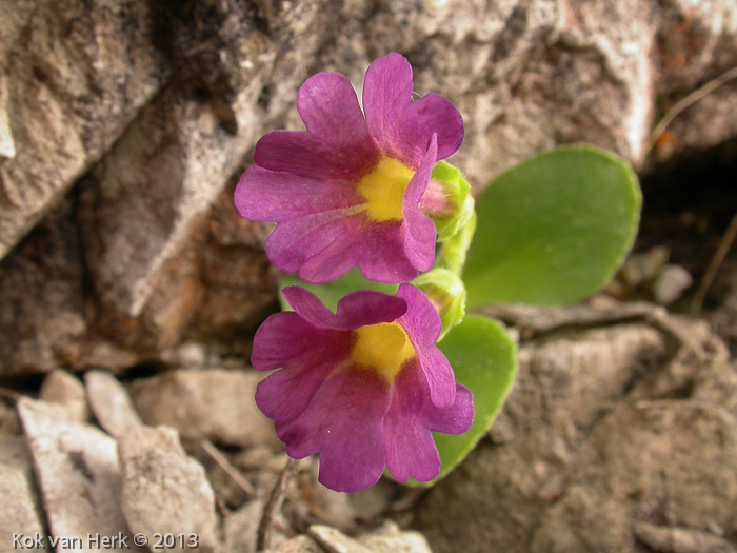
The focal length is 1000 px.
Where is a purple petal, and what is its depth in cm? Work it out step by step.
Location: (418, 219)
Endpoints: (417, 268), (433, 135)
Span in pixels = √((433 − 417)² + (268 − 135)²) = 134 px
Real span ≈ 1.2 cm
Depth = focal length × real span / span in pixels = 1000 × 1.2 / 134 = 9.0 cm
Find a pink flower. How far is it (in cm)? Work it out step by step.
Location: (353, 178)
Endpoints: (292, 271), (410, 66)
Span in pixels = √((410 − 292)² + (271 − 66)²) = 237 px
Real span ≈ 2.3 cm
Depth = focal length × real span / span in pixels = 1000 × 2.3 / 237 = 9.7 cm
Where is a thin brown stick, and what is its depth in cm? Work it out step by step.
Location: (275, 502)
Endpoints: (256, 550), (292, 458)
Span in pixels = √((292 − 256)² + (550 − 458)²) = 99 px
Real span ≈ 1.1 cm
Depth = focal length × real span / span in pixels = 1000 × 1.1 / 99 = 11.1 cm
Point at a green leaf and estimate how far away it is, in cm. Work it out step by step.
Location: (552, 228)
Endpoints: (467, 299), (630, 169)
Span in pixels = √((630 − 467)² + (299 − 169)²) = 208 px
Real span ≈ 2.7 cm
Depth = focal length × real span / span in pixels = 1000 × 2.7 / 208 = 13.0 cm
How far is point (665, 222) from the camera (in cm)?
16.5
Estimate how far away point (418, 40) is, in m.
0.121
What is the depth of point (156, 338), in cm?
13.3
